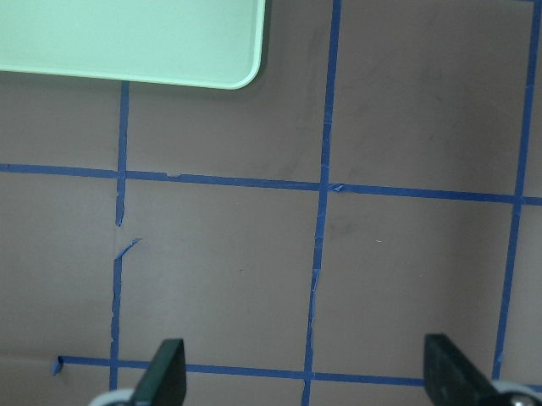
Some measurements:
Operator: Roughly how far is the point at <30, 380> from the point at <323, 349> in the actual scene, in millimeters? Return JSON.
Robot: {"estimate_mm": 374}
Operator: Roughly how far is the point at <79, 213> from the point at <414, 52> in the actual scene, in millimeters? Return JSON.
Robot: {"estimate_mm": 445}
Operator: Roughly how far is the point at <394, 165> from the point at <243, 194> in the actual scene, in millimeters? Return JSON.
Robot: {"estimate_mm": 185}
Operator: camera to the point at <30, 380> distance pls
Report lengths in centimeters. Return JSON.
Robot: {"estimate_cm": 50}
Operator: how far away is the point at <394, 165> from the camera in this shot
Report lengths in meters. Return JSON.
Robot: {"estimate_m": 0.47}
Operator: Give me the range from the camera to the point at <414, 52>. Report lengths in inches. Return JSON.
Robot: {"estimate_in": 18}
